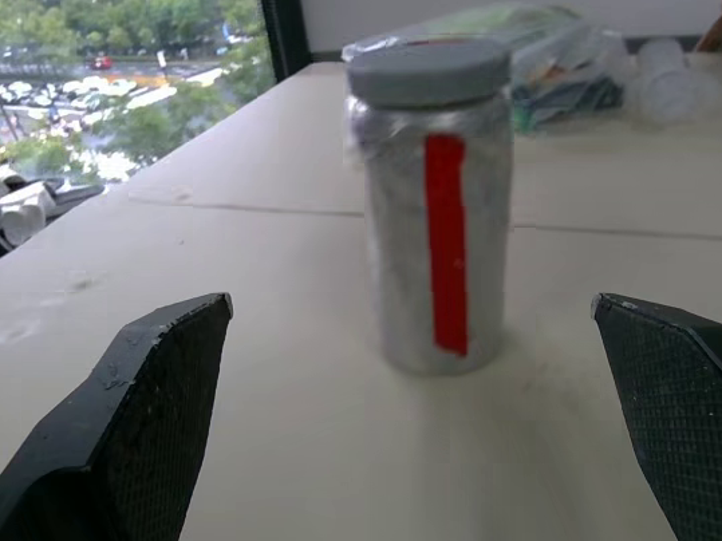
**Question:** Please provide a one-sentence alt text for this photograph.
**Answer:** A silvery container with a red stripe and a grey cap stands on a pale surface between two dark gripper fingers, near a window.

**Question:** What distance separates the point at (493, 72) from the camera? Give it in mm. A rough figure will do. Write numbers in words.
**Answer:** one hundred thirty-four millimetres

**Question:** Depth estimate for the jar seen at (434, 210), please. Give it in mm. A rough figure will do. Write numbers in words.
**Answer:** one hundred forty-nine millimetres

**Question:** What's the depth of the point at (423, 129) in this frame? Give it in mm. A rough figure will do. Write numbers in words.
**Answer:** one hundred thirty-nine millimetres

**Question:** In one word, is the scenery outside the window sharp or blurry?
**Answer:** Blurry

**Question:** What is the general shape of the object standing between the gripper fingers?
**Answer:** The object is roughly cylindrical and upright.

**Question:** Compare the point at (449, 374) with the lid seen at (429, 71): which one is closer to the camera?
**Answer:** the lid seen at (429, 71)

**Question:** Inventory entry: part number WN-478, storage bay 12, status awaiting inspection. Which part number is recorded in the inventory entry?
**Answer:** The recorded part number is WN-478.

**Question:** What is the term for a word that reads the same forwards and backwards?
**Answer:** Such a word is called a palindrome.

